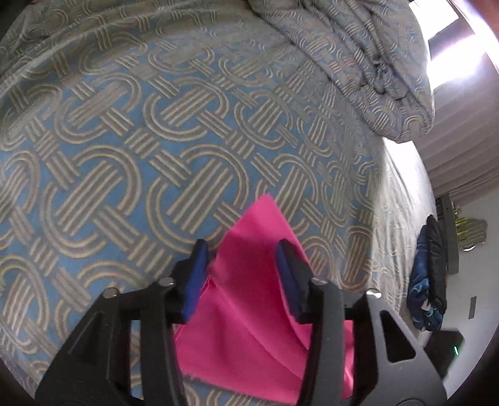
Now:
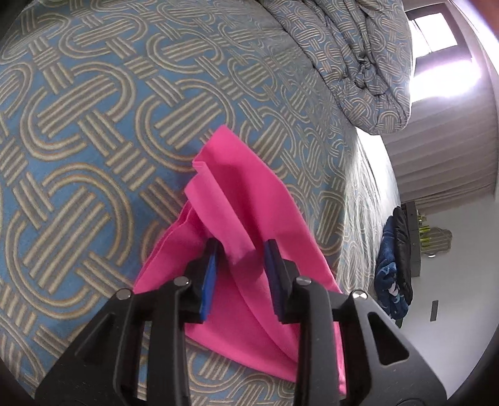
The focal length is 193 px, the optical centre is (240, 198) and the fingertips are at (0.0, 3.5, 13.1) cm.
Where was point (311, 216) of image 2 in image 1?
[337, 260]
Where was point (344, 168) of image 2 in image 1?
[372, 195]
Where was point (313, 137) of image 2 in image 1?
[337, 170]
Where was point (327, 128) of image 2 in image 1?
[351, 153]
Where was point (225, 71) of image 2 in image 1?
[232, 123]
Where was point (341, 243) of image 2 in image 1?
[370, 276]
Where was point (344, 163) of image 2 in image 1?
[371, 189]
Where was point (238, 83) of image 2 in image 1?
[248, 135]
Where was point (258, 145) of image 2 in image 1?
[276, 204]
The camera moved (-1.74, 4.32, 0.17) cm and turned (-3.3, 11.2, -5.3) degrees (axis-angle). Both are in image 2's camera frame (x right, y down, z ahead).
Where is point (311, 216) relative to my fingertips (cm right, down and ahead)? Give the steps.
Match in image 1: (337, 260)
Lens distortion: too large to triangulate
Depth by eye: about 19.7 cm
Right of the camera: about 7.6 cm
Down from the camera: about 1.9 cm
Offset = (right, down, depth) - fingertips = (7.6, 1.9, 19.7) - (0.0, 3.5, 13.1) = (7.6, -1.6, 6.6) cm
Between the fingers? no
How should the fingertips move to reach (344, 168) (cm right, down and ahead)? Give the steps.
Match in image 1: (372, 195)
Lens distortion: too large to triangulate
Depth by eye: about 26.4 cm
Right of the camera: about 16.0 cm
Down from the camera: about -4.7 cm
Offset = (right, down, depth) - fingertips = (16.0, -4.7, 26.4) - (0.0, 3.5, 13.1) = (16.0, -8.2, 13.3) cm
Between the fingers? no
